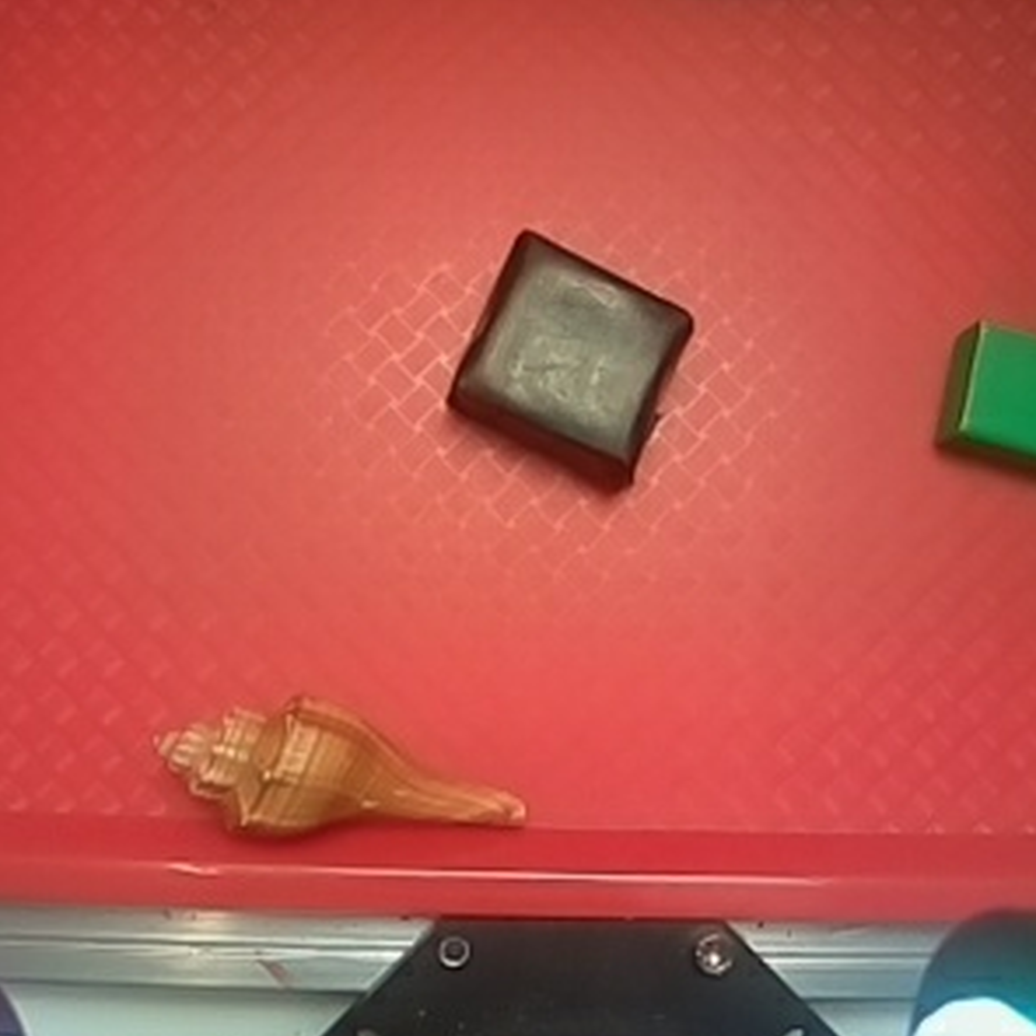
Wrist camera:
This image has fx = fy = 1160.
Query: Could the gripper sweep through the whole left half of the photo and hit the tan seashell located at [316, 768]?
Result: yes
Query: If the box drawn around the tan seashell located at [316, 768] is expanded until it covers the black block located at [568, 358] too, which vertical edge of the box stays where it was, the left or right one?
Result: left
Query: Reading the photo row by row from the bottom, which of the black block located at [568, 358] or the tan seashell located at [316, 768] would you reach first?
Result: the tan seashell
